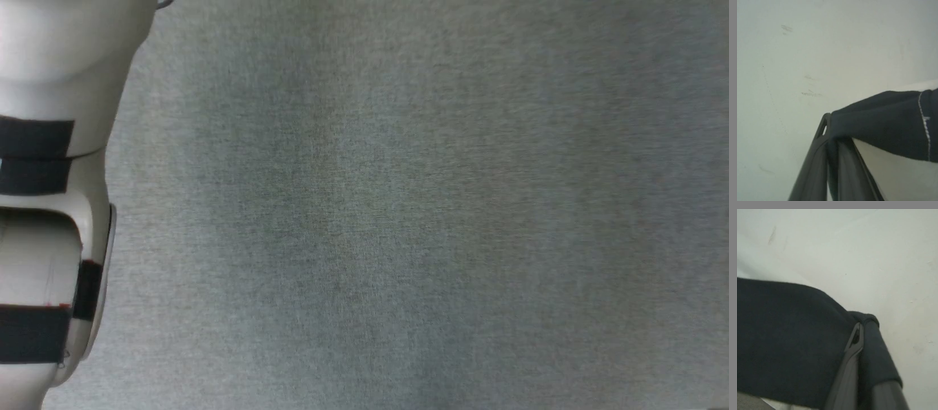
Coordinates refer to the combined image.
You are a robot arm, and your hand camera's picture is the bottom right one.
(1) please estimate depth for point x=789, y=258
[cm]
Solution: 21.6 cm
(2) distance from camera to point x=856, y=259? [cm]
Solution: 18.9 cm
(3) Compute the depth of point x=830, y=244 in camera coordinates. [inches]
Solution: 7.4 in
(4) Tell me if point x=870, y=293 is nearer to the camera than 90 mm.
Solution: no
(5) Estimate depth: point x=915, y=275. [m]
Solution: 0.176 m
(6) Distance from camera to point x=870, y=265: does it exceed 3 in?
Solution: yes
